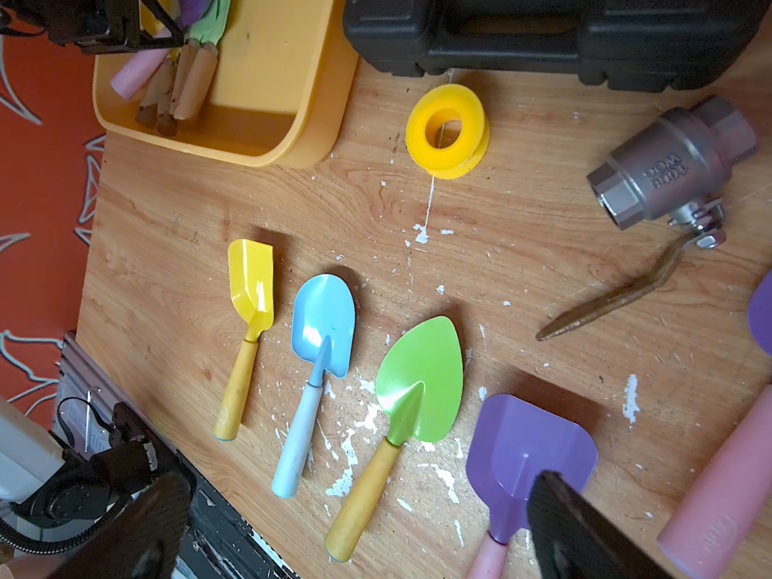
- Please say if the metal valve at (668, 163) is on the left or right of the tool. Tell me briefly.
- To center on the metal valve at (668, 163), the arm must translate right.
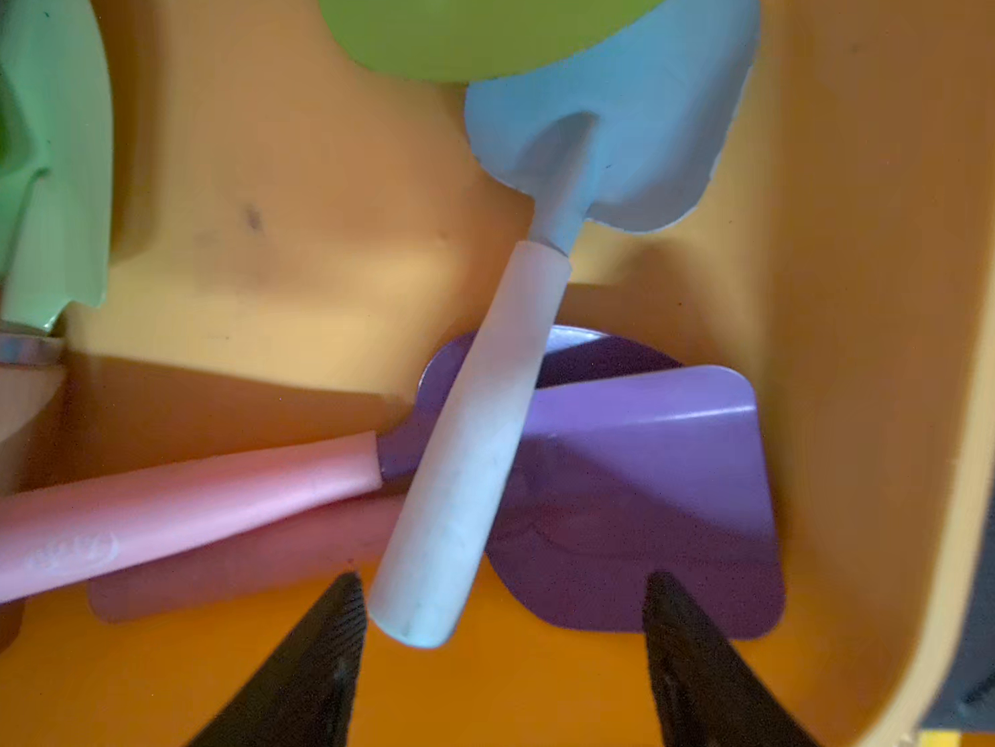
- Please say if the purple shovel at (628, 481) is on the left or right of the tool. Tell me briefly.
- To center on the purple shovel at (628, 481), the arm must translate right.
